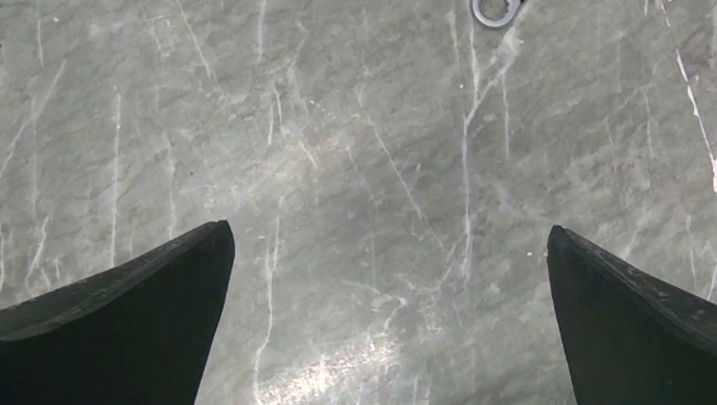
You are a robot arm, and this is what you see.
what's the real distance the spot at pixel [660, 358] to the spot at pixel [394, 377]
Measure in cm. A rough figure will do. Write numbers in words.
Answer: Thirty-two centimetres.
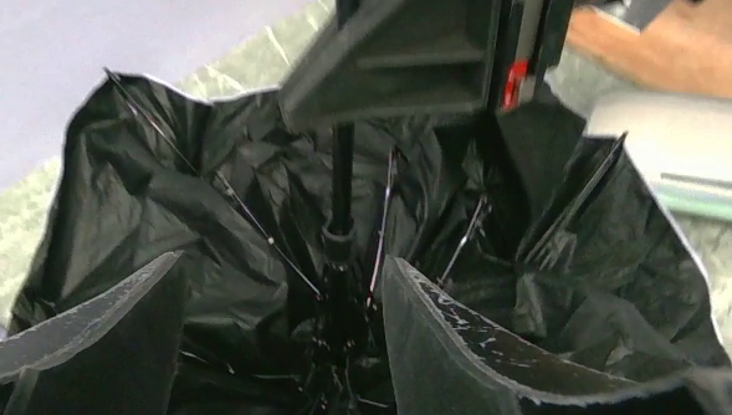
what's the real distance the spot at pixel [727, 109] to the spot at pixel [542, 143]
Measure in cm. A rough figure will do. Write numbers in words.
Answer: Thirty-two centimetres.
